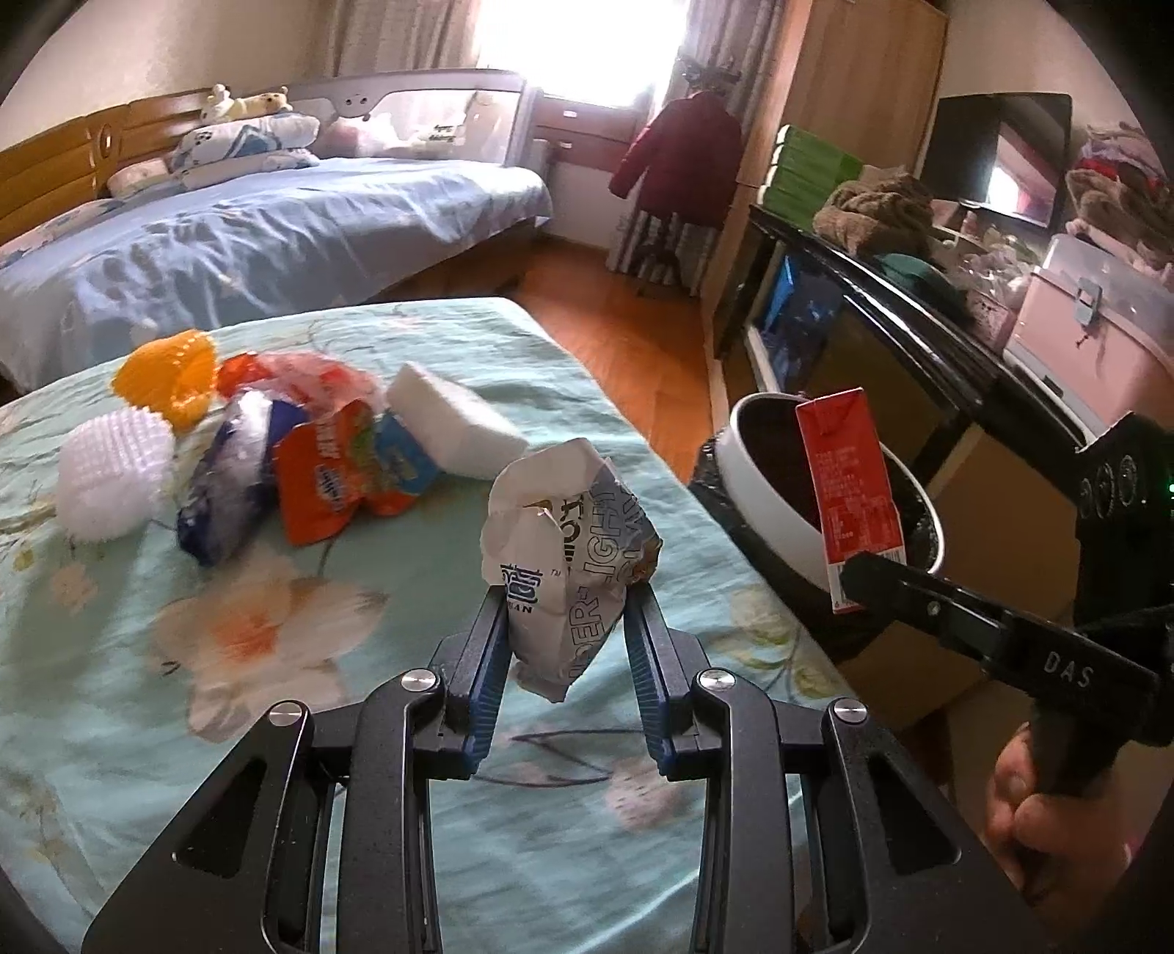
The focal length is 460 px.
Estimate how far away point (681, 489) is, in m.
0.28
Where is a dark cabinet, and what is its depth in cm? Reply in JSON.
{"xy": [917, 309], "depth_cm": 35.6}
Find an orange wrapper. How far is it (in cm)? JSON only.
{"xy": [330, 478], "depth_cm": 19.8}
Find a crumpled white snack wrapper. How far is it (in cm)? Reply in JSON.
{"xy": [569, 544], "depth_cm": 10.3}
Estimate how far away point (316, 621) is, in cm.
16.6
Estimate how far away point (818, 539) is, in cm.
22.4
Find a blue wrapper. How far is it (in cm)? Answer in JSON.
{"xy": [227, 485], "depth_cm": 16.4}
